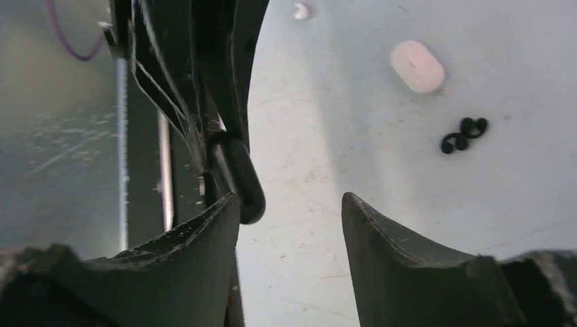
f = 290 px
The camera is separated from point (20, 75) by 53.5 centimetres.
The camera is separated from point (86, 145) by 44.7 centimetres.
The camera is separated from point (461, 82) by 32.2 centimetres.
